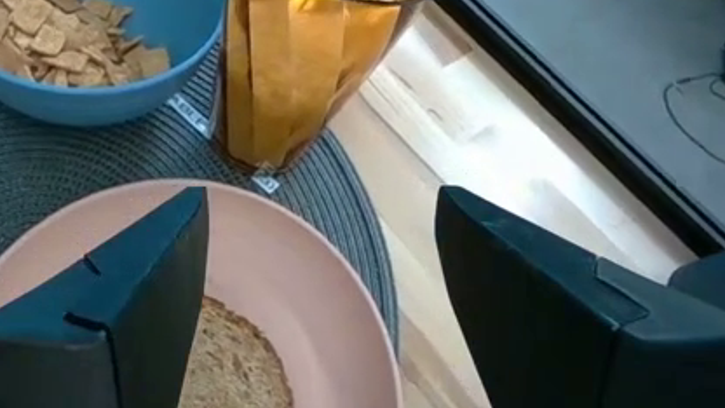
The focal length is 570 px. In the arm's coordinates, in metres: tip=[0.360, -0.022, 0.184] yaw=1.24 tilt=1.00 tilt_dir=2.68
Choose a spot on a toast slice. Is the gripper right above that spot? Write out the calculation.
Toast slice: pixel (234, 372)
Spot straight below the gripper: (224, 398)
Error right in the image: about 0.003 m
Error up in the image: about 0.012 m
Image right, in the arm's axes = (cos(yaw), sin(yaw)) = (cos(1.24), sin(1.24)) = (0.325, 0.946)
Image up, in the arm's axes = (-sin(yaw), cos(yaw)) = (-0.946, 0.325)
Move = error right * image right + error up * image up = 0.003 * (0.325, 0.946) + 0.012 * (-0.946, 0.325) = (-0.010, 0.007) m
New position = tip + move = (0.360, -0.022) + (-0.010, 0.007) = (0.350, -0.015) m
Length of the move = sqrt((-0.010)^2 + 0.007^2) = 0.012 m
Lined up (within 0.02 m)? 0.012 < 0.02, so yes
